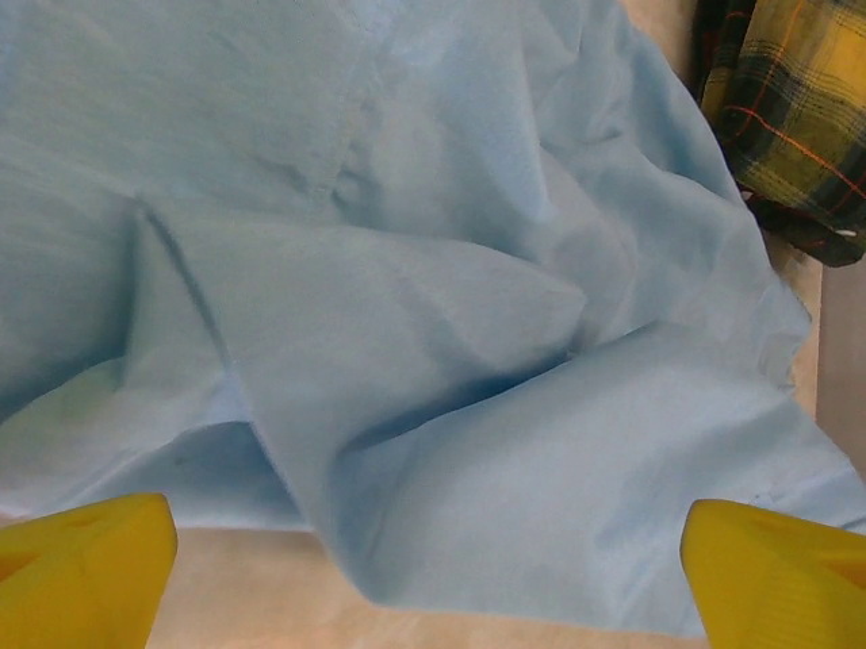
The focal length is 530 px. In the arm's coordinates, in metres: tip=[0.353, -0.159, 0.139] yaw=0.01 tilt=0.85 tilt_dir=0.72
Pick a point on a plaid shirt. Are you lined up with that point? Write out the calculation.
Plaid shirt: at (782, 98)
Going straight down, the gripper lands at: (219, 447)
Error right in the picture: about 0.337 m
Error up in the picture: about 0.204 m
Picture right, in the arm's axes = (cos(yaw), sin(yaw)) = (cos(0.01), sin(0.01)) = (1.000, 0.010)
Picture up, in the arm's axes = (-sin(yaw), cos(yaw)) = (-0.010, 1.000)
Move = error right * picture right + error up * picture up = 0.337 * (1.000, 0.010) + 0.204 * (-0.010, 1.000) = (0.335, 0.207) m
Target = tip + move = (0.353, -0.159) + (0.335, 0.207) = (0.688, 0.048) m
Length of the move = sqrt(0.335^2 + 0.207^2) = 0.394 m
Lined up (within 0.02 m)? 0.394 >= 0.02, so no
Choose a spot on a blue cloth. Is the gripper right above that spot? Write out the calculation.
Blue cloth: at (403, 280)
Going straight down, the gripper lands at: (219, 447)
Error right in the picture: about 0.060 m
Error up in the picture: about 0.058 m
Picture right, in the arm's axes = (cos(yaw), sin(yaw)) = (cos(0.01), sin(0.01)) = (1.000, 0.010)
Picture up, in the arm's axes = (-sin(yaw), cos(yaw)) = (-0.010, 1.000)
Move = error right * picture right + error up * picture up = 0.060 * (1.000, 0.010) + 0.058 * (-0.010, 1.000) = (0.059, 0.059) m
Target = tip + move = (0.353, -0.159) + (0.059, 0.059) = (0.412, -0.100) m
Length of the move = sqrt(0.059^2 + 0.059^2) = 0.083 m
Lined up (within 0.02 m)? 0.083 >= 0.02, so no
